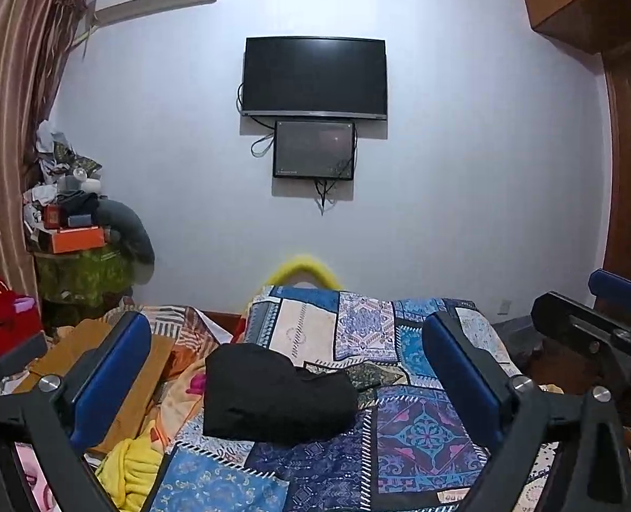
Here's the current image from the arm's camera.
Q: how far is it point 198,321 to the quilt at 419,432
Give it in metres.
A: 0.87m.
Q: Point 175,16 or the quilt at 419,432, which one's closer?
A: The quilt at 419,432.
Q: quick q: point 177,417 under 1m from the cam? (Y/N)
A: Y.
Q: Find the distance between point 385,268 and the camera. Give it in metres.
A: 1.73m.
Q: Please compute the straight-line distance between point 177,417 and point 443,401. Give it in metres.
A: 0.51m.
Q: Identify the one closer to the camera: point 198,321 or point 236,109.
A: Point 198,321.
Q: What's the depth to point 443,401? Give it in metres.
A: 0.57m.
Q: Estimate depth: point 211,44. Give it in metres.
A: 1.43m.
